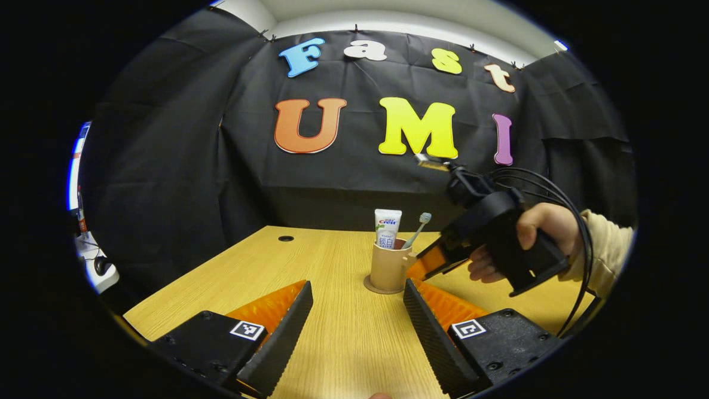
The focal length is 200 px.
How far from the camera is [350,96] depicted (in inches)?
27.74

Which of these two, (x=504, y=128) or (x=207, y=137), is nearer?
(x=207, y=137)

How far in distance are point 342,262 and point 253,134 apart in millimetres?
632

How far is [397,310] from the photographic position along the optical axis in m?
0.255

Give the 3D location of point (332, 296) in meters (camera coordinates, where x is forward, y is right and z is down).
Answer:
(0.293, -0.040, 0.191)

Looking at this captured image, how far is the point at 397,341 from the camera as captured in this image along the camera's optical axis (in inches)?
7.13

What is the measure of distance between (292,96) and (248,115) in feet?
0.674

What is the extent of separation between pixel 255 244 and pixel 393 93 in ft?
2.777

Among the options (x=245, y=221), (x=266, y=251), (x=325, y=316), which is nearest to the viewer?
(x=325, y=316)

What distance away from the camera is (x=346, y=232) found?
27.33 inches

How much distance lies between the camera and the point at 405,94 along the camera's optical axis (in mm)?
710

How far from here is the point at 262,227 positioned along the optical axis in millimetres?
713

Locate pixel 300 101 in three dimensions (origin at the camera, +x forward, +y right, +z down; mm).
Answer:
(682, -226, -462)

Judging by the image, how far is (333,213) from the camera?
0.715m

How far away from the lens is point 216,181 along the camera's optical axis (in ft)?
1.989

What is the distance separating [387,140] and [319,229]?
1.561ft

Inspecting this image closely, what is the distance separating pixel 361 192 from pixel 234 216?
51.9 cm

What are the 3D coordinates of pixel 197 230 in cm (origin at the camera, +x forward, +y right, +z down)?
(51.9, -57.9, 12.3)

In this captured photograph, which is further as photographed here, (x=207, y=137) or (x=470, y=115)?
(x=470, y=115)

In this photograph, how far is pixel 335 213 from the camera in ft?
2.346

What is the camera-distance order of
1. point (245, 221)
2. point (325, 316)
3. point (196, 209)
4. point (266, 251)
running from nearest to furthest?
point (325, 316), point (266, 251), point (196, 209), point (245, 221)

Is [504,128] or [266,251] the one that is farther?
[504,128]

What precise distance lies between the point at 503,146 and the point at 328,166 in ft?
2.782
